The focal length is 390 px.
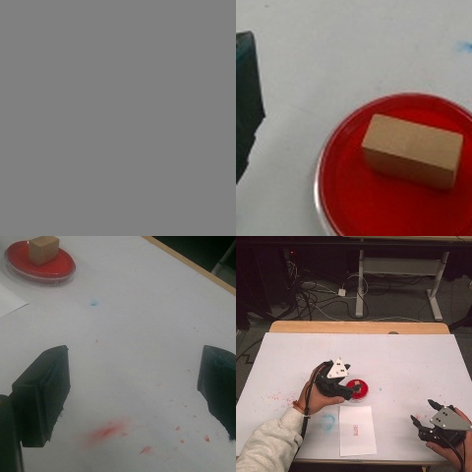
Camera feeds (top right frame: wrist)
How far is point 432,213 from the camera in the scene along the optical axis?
0.155 metres

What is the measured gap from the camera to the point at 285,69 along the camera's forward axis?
0.220 meters

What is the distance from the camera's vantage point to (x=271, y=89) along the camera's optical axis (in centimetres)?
21.5

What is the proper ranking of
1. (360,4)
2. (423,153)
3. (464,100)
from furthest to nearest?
(360,4), (464,100), (423,153)

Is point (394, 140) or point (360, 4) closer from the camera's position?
point (394, 140)

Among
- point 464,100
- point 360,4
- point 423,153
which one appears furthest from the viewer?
point 360,4

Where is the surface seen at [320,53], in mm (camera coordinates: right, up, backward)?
(-19, 37, -222)

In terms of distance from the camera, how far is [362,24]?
0.227 m

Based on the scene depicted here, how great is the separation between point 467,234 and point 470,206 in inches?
0.45

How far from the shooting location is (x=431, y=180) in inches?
6.02

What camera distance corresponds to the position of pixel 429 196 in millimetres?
159

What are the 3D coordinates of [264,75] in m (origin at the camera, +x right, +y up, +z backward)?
(-0.050, 0.024, -0.221)

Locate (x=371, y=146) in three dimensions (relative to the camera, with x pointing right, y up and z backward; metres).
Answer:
(0.007, -0.010, -0.148)

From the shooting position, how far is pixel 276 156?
0.195 m

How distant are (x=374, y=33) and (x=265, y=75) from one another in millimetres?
66

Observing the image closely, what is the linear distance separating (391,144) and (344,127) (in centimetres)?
3.7

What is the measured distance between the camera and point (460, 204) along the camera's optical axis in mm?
155

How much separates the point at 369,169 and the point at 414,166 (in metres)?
0.027

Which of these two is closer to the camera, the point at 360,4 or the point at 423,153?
the point at 423,153

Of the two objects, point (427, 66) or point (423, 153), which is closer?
point (423, 153)

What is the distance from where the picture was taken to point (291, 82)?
216 mm

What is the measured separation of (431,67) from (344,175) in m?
0.076
